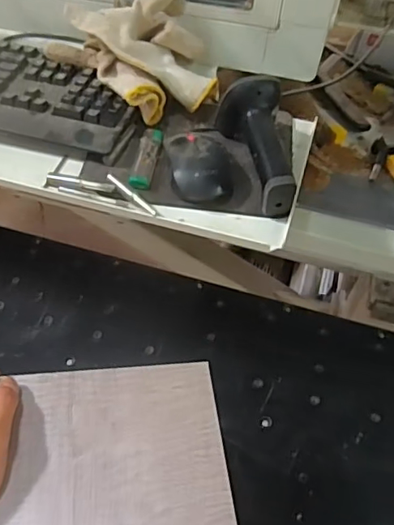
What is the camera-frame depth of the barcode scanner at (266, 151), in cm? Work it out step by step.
Edges: (244, 77), (266, 217)
Real span parallel to the image plane: about 14.4 cm
Span in the image = sqrt((266 - 244)^2 + (217 - 77)^2) = 142 px
Focal length: about 540 px
Depth = focal length * real span / span in the image = 540 * 14.4 / 142 = 54.8 cm
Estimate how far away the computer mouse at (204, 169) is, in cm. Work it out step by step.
Edges: (199, 131), (200, 208)
Real span parallel to the image plane: about 7.9 cm
Span in the image = sqrt((200 - 199)^2 + (208 - 131)^2) = 77 px
Depth = focal length * real span / span in the image = 540 * 7.9 / 77 = 55.4 cm
